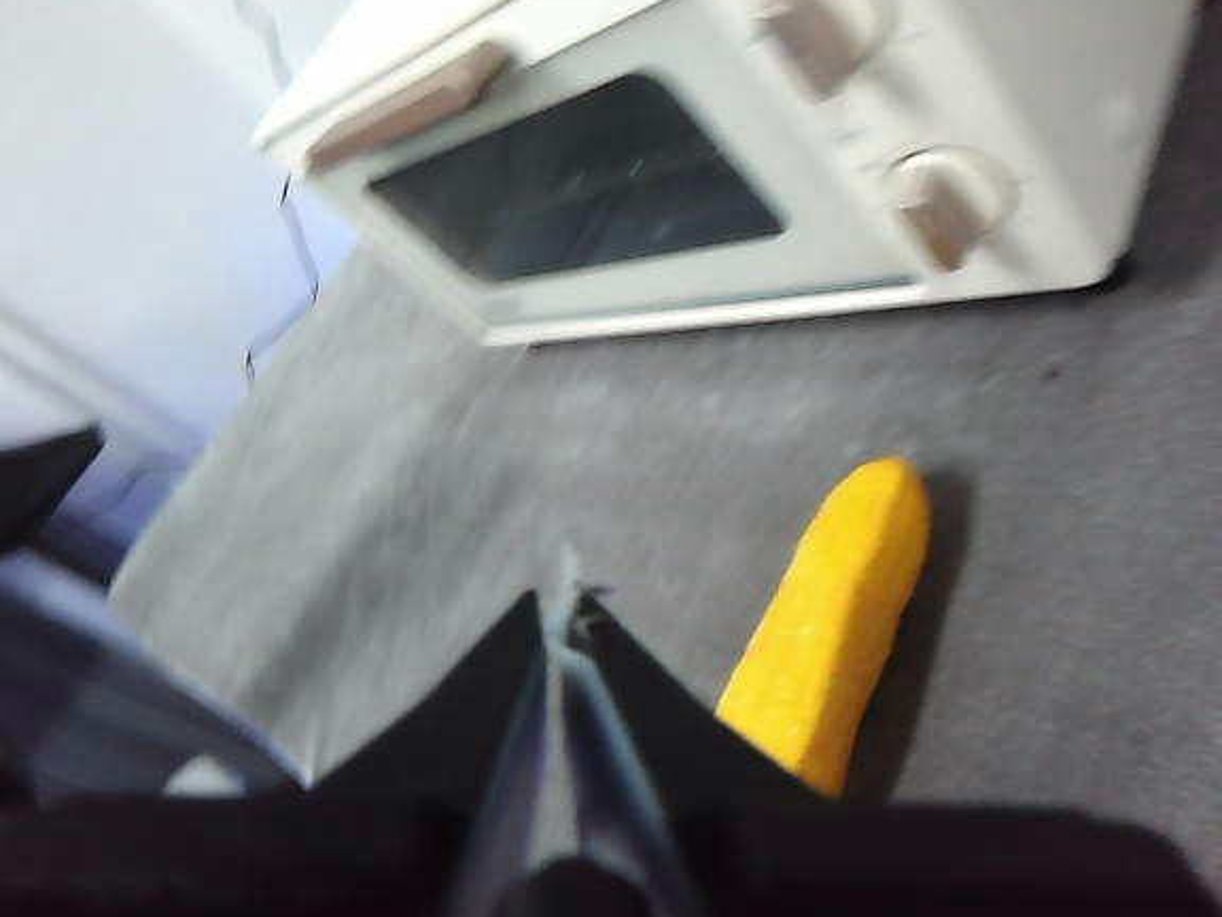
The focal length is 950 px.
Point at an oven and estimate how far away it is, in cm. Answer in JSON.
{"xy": [713, 158], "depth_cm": 33.0}
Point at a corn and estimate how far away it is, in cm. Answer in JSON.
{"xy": [830, 625], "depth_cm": 29.4}
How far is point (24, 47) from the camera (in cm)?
151.7
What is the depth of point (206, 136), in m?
1.66
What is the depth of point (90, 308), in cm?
169.6
